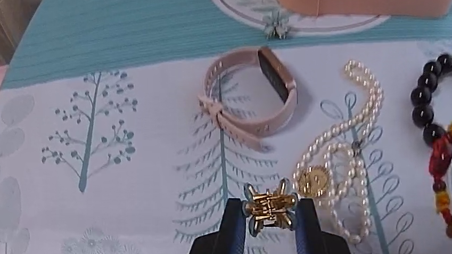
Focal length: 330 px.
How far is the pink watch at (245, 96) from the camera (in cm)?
21.4
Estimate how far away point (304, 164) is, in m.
0.20
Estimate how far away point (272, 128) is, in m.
0.21
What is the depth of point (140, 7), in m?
0.30
